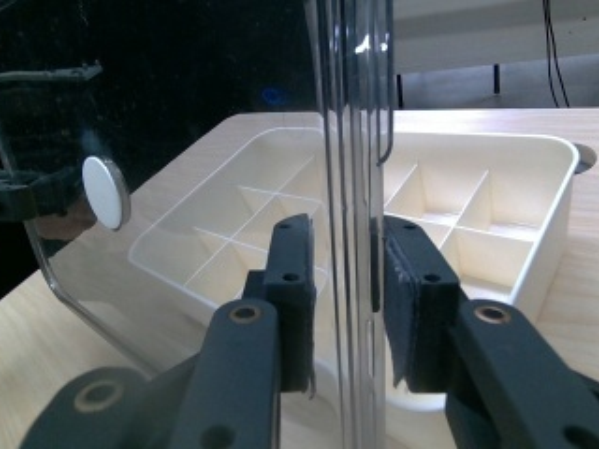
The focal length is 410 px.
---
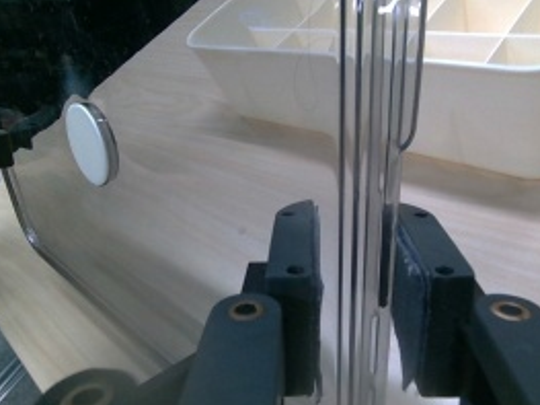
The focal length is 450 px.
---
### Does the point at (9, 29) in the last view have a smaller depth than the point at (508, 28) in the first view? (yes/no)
Yes

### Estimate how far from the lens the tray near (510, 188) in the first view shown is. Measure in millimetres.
Approximately 288 millimetres

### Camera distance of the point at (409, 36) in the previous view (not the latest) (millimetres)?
Approximately 1481 millimetres

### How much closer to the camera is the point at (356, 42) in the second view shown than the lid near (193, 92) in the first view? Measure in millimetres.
99 millimetres

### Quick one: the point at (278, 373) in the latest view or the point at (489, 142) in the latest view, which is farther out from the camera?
The point at (489, 142) in the latest view

